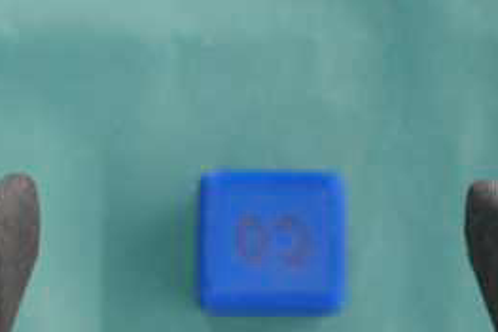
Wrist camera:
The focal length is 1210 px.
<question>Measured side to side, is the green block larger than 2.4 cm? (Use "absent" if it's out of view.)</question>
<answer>absent</answer>
